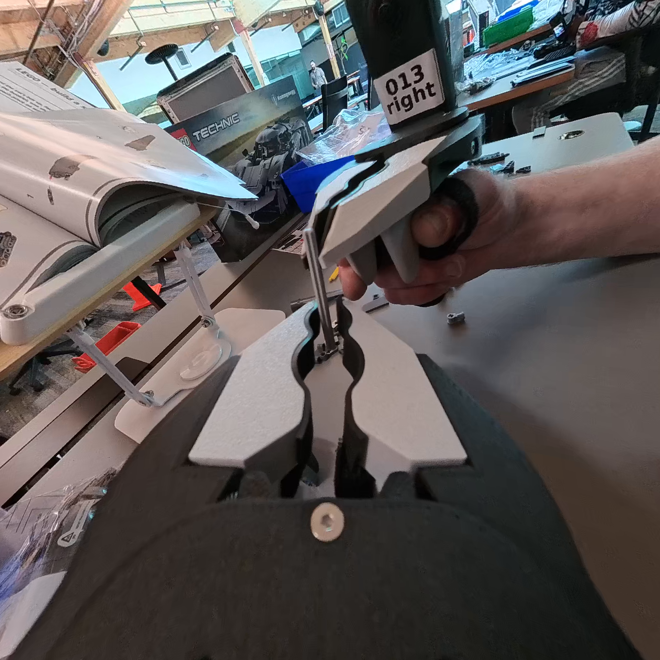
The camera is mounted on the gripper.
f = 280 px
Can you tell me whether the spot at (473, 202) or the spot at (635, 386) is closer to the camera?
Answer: The spot at (473, 202).
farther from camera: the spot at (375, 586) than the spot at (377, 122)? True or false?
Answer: False.
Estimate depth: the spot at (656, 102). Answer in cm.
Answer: About 120.1 cm.
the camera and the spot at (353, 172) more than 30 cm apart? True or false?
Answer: False.
